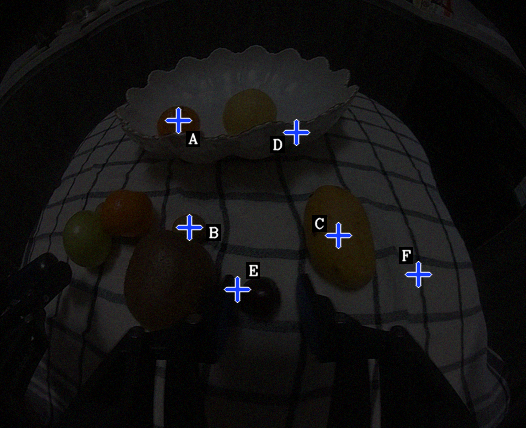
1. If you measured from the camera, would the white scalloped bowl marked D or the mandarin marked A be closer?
white scalloped bowl
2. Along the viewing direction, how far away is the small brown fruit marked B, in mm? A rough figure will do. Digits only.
136
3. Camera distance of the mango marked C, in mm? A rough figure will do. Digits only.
122
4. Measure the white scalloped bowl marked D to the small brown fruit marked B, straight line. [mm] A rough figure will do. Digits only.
106
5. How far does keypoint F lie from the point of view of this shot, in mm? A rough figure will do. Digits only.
139
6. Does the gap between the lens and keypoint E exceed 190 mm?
No.
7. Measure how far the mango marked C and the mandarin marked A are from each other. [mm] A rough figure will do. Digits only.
179
